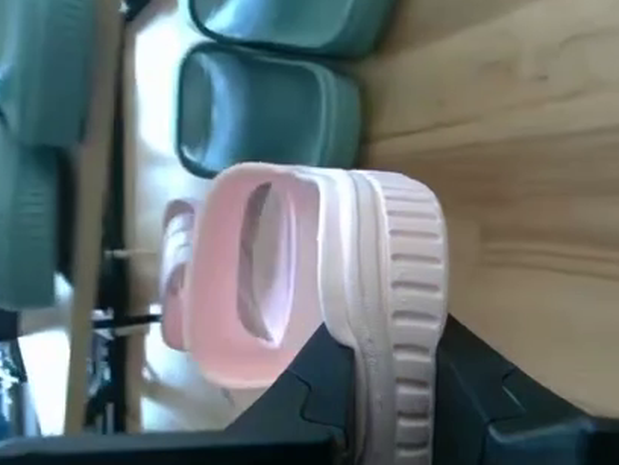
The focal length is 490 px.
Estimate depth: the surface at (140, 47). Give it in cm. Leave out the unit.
68.5
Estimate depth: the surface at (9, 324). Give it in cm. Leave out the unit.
60.6
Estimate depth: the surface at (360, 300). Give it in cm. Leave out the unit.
8.7
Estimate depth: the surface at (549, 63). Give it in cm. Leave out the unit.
20.7
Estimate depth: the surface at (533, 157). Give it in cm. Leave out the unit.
21.3
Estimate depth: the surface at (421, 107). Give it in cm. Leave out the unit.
26.8
